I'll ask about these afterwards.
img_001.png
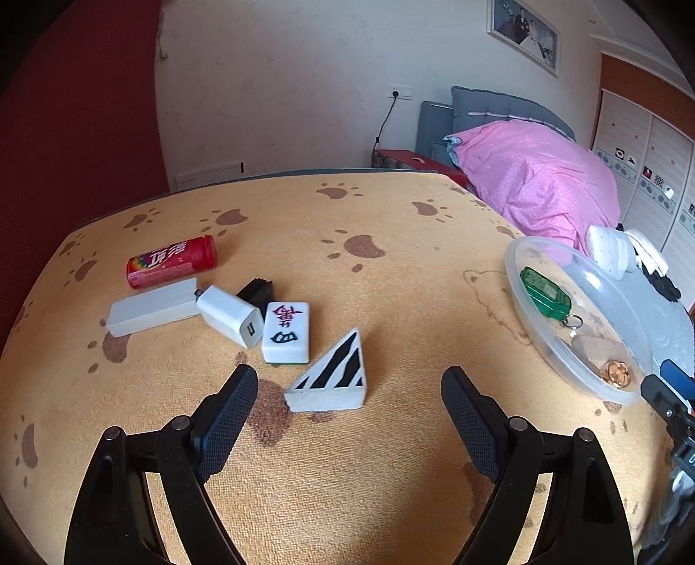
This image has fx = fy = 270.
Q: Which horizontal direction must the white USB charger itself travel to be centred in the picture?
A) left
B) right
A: B) right
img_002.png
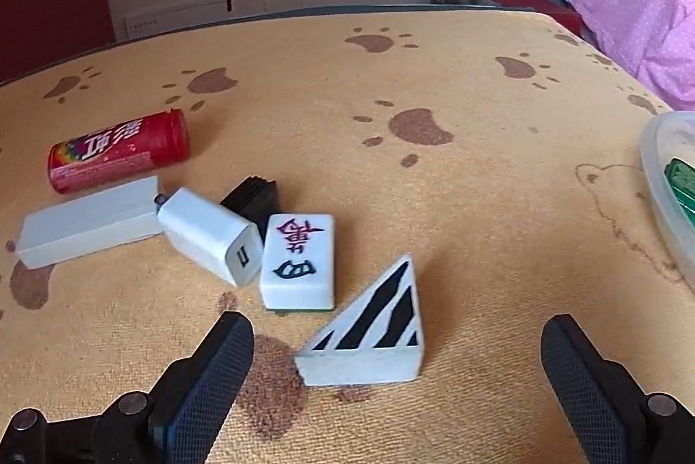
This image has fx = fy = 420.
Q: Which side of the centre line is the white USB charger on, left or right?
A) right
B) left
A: B) left
